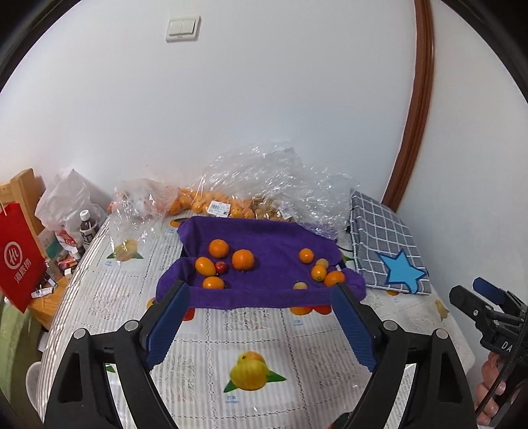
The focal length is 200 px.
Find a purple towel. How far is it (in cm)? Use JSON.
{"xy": [276, 243], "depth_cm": 47.0}
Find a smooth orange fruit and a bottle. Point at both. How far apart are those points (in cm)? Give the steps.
Smooth orange fruit: pixel (218, 249), depth ≈ 39.3 cm
Bottle: pixel (88, 228), depth ≈ 40.0 cm
Gap in the image plane ≈ 38.3 cm
Depth gap = 40.0 - 39.3 = 0.7 cm
Distance = √(gap in the image plane² + depth gap²) = √(38.3² + 0.7²) = 38.3 cm
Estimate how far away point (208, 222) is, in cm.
45.8
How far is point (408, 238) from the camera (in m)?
0.514
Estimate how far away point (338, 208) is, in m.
0.501
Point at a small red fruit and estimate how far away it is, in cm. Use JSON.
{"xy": [220, 265], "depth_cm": 36.8}
